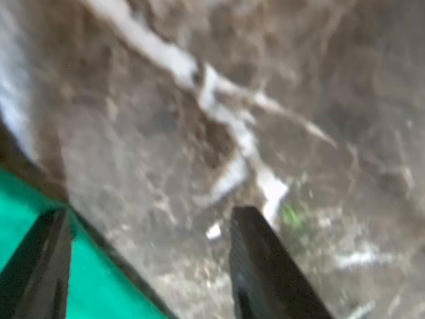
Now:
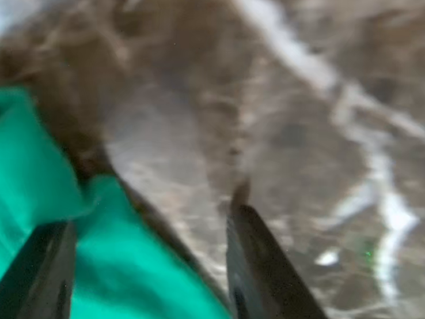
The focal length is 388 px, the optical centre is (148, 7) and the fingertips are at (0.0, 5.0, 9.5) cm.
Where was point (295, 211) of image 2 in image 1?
[176, 192]
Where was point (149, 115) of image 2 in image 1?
[9, 114]
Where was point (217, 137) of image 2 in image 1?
[87, 130]
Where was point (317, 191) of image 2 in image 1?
[194, 172]
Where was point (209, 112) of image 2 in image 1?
[73, 107]
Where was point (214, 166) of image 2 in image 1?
[88, 158]
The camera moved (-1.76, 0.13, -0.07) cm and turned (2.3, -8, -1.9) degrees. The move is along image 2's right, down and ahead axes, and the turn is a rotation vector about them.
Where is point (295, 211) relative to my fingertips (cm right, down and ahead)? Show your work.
In image 1: (176, 192)
Lens distortion: small
Without the rotation = (176, 192) rotated by (-2.3, 8, 1.9) degrees = (226, 217)
Parallax in x = 226 - 295 = -69 px
Pixels from centre = 226 - 148 = 78 px
Depth = (focal length * move right - pixels from centre * move ahead) / parallax = (388 * (-1.76) - 78 * (-0.07)) / (-69) = (-682.88 - (-5.46)) / (-69) = -677.42 / (-69) = 9.8 cm
Right of the camera ≈ 3.7 cm
Down from the camera ≈ 4.8 cm
Offset = (right, down, depth) - fingertips = (3.7, 4.8, 9.8) - (0.0, 5.0, 9.5) = (3.7, -0.2, 0.3) cm
Is that point where the fingertips would close? maybe
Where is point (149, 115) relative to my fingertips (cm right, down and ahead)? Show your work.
In image 1: (9, 114)
Lens distortion: small
Without the rotation = (9, 114) rotated by (-2.3, 8, 1.9) degrees = (63, 123)
Parallax in x = 63 - 149 = -86 px
Pixels from centre = 63 - 148 = -85 px
Depth = (focal length * move right - pixels from centre * move ahead) / parallax = (388 * (-1.76) - (-85) * (-0.07)) / (-86) = (-682.88 - 5.95) / (-86) = -688.83 / (-86) = 8.0 cm
Right of the camera = (x - centre x) * depth / focal length = (149 - 148) * 8.0 / 388 = 0.0 cm
Down from the camera = (y - centre y) * depth / focal length = (115 - 7) * 8.0 / 388 = 2.2 cm
Offset = (right, down, depth) - fingertips = (0.0, 2.2, 8.0) - (0.0, 5.0, 9.5) = (0.0, -2.8, -1.5) cm
Is that point where the fingertips would close? no
